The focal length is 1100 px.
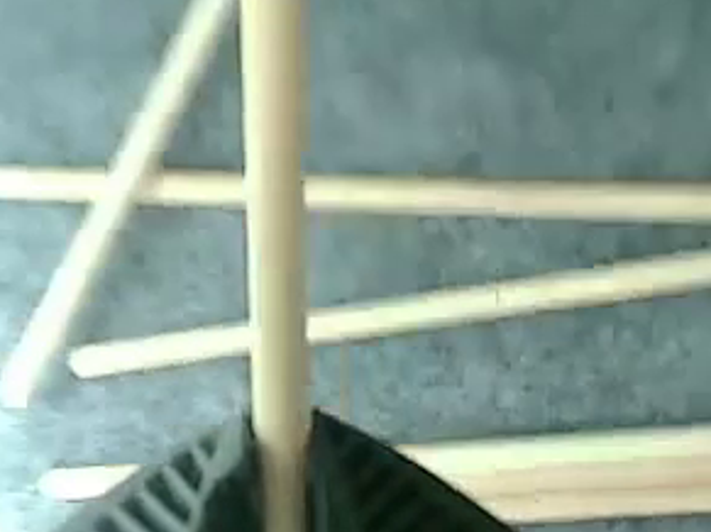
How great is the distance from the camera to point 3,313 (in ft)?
0.746

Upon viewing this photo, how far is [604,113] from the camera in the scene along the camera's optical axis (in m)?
0.206

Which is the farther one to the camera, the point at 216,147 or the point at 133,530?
the point at 216,147

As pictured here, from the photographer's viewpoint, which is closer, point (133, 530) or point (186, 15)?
point (133, 530)

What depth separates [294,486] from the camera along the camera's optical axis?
12.4 centimetres

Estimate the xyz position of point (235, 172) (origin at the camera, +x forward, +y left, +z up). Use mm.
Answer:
(216, 23, 18)

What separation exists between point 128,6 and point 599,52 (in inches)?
3.51

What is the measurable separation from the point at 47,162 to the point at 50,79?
0.053 feet

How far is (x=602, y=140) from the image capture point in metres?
0.207

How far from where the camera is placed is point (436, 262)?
21.5 cm

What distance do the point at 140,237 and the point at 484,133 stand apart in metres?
0.071

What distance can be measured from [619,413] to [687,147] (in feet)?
0.177

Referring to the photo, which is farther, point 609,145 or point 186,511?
point 609,145

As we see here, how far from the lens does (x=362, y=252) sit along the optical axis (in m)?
0.217

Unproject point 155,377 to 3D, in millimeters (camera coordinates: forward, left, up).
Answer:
(227, 41, -23)

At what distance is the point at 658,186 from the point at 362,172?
0.056 meters

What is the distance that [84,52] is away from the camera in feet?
0.700

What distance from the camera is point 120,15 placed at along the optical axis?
21.1 centimetres

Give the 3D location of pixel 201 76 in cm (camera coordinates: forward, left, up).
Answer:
(21.3, 3.0, 3.6)

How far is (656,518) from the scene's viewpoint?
22.1cm

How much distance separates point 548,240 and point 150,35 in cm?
8.6
